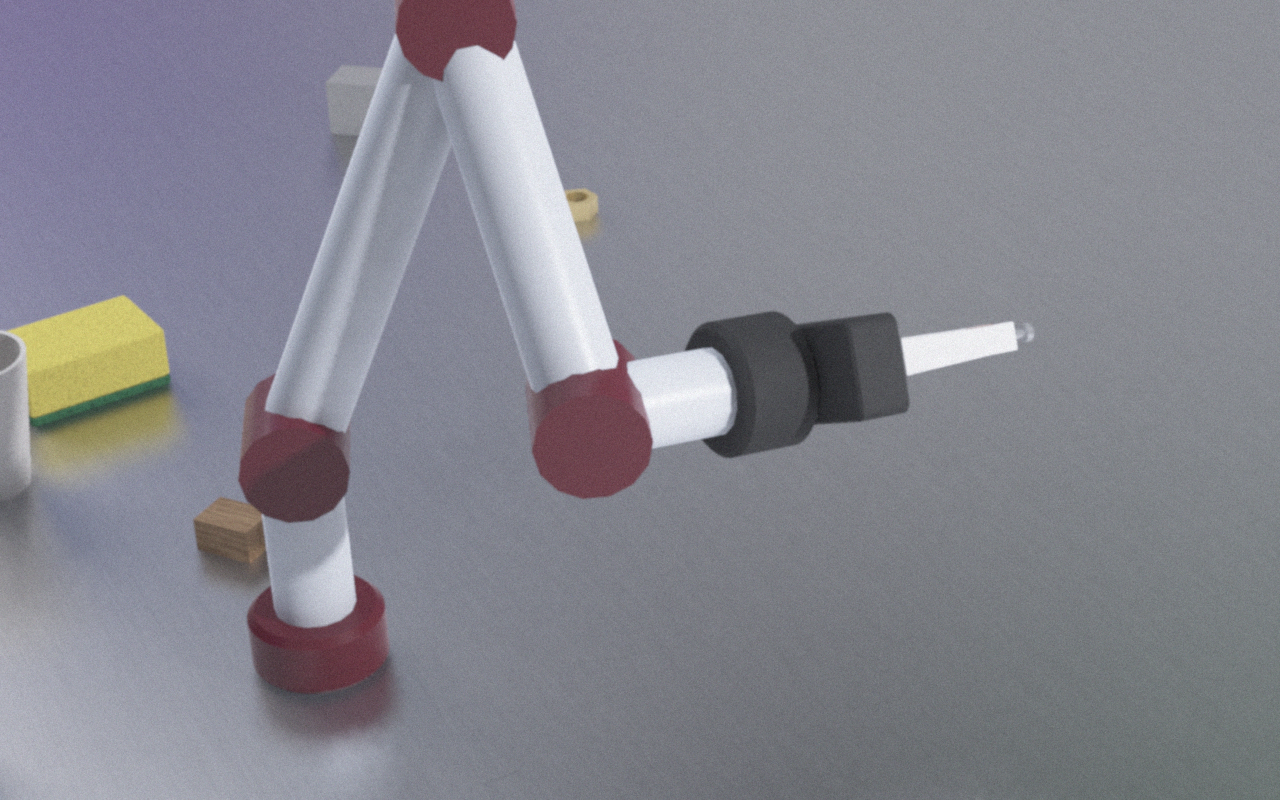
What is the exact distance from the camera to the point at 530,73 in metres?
2.12

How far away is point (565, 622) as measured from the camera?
1434 mm

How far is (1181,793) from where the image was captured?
1.28 metres

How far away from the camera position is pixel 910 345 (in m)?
1.30

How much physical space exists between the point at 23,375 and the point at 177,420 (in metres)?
0.13

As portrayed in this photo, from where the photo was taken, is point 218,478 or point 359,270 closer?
point 359,270

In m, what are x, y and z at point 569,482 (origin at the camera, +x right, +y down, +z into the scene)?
(-0.033, 0.039, 1.220)

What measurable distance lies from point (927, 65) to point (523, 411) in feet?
2.03

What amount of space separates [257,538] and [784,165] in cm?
60.8

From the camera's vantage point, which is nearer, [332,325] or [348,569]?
[332,325]

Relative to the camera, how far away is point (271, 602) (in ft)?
4.59

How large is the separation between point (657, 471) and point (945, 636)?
0.24 meters

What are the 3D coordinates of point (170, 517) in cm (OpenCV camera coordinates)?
(-27.9, 7.0, 154.6)

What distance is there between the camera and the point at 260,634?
1.38 meters

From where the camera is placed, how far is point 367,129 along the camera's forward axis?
1257 millimetres

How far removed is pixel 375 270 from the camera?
1279mm

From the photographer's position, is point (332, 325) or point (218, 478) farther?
point (218, 478)
